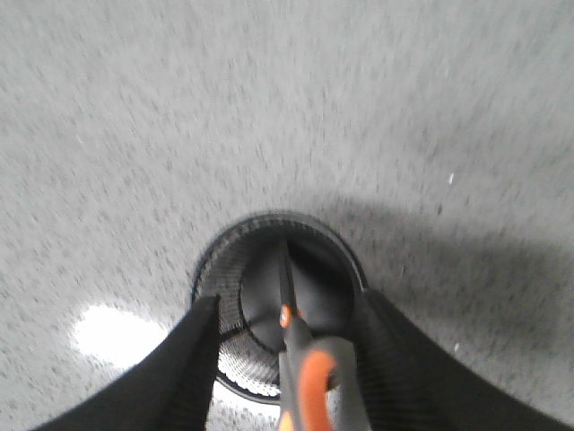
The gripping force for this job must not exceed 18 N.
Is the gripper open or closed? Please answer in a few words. Partly closed, around an object.
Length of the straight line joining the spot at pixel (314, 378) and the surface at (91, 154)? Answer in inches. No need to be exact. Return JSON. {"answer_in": 11}
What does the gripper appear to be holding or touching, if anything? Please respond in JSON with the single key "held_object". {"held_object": "grey and orange object with a thin dark end"}
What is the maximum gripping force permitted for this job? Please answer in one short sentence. The maximum permitted gripping force is 18 N.
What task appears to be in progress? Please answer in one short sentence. A grey and orange object is apparently being placed into or taken out of a round black mesh container.
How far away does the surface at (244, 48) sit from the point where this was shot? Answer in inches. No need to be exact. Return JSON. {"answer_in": 13}
